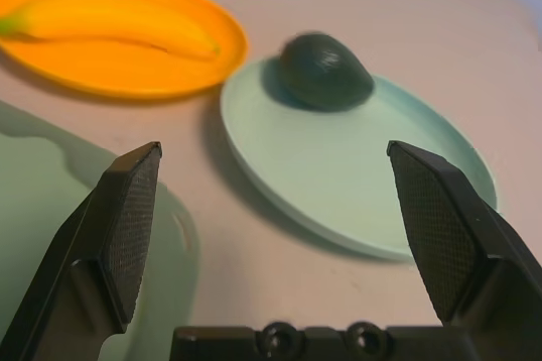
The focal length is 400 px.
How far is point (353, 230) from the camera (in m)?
0.234
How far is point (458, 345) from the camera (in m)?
0.059
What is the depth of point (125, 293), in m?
0.089
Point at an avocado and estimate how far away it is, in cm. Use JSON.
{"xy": [322, 74], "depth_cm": 30.2}
